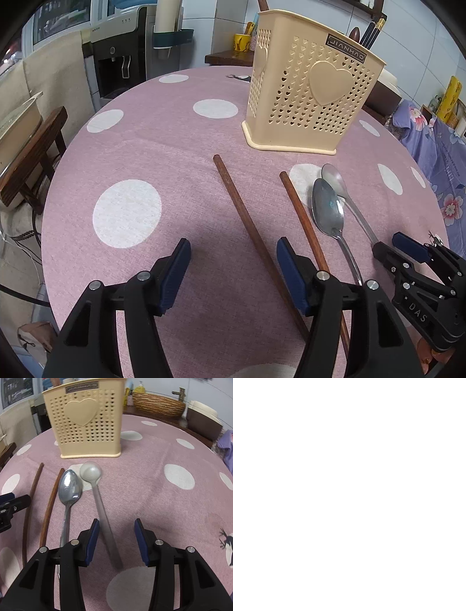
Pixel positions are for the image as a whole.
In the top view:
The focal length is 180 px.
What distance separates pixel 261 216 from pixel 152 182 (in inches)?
4.12

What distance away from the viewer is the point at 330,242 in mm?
139

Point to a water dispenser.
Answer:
[119, 57]

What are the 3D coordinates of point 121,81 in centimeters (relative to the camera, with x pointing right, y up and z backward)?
(-48.8, 48.2, -57.1)

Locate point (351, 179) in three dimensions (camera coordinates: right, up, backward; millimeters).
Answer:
(154, 14, -198)

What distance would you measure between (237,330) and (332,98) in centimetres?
22.3

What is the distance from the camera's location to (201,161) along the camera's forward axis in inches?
7.11

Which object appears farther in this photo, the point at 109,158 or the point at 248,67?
the point at 248,67

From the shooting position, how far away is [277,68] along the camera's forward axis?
128 mm

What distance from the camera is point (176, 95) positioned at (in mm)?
284

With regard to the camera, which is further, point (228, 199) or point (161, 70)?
point (161, 70)

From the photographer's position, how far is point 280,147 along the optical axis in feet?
0.67

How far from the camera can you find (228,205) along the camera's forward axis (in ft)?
0.50

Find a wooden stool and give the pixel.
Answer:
(34, 156)

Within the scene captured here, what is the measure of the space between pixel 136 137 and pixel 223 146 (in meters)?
0.11

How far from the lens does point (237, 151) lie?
0.20 m

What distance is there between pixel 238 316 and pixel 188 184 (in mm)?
118

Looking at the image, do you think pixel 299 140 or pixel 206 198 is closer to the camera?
pixel 206 198

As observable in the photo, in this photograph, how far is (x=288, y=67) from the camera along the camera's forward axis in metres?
0.13

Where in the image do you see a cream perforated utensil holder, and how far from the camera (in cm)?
(309, 95), 15.1 cm
